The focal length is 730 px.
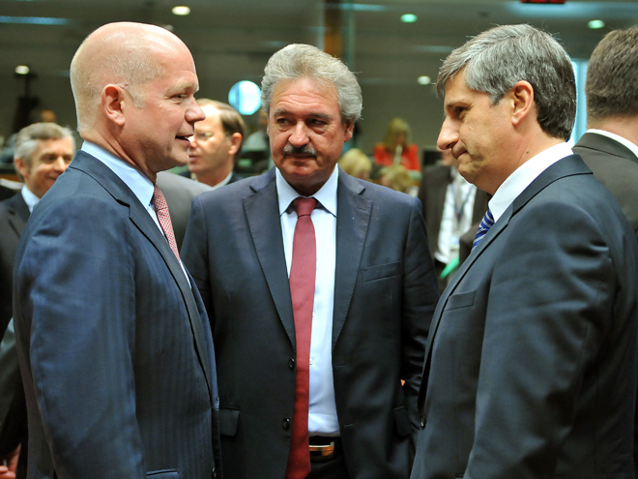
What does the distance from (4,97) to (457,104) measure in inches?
287

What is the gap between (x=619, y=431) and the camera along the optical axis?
1469mm

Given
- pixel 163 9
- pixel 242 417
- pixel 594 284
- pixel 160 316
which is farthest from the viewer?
pixel 163 9

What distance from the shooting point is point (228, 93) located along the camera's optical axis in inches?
318

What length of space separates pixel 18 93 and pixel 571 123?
745cm

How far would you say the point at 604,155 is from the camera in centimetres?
214

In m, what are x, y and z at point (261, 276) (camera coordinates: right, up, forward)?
(-0.18, -0.11, 2.27)

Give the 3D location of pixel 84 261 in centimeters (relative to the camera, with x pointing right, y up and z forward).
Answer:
(-47, -4, 148)

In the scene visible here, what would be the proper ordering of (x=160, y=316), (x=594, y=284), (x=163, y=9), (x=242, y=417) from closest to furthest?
(x=594, y=284) → (x=160, y=316) → (x=242, y=417) → (x=163, y=9)

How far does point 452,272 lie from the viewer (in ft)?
15.8

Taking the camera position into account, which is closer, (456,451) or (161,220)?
(456,451)

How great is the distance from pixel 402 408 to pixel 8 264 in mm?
2107

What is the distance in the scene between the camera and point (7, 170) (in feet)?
25.5

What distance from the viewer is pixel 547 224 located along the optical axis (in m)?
1.39

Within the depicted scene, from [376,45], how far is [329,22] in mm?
750

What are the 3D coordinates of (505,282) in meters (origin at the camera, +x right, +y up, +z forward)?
(0.36, -0.08, 1.42)

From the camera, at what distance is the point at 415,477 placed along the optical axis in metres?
1.69

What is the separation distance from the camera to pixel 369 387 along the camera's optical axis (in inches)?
88.9

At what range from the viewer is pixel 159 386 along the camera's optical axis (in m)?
1.63

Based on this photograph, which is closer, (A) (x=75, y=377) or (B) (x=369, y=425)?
(A) (x=75, y=377)

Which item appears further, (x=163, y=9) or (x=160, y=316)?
(x=163, y=9)

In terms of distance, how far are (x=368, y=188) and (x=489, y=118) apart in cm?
84

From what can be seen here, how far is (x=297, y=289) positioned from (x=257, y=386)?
317mm
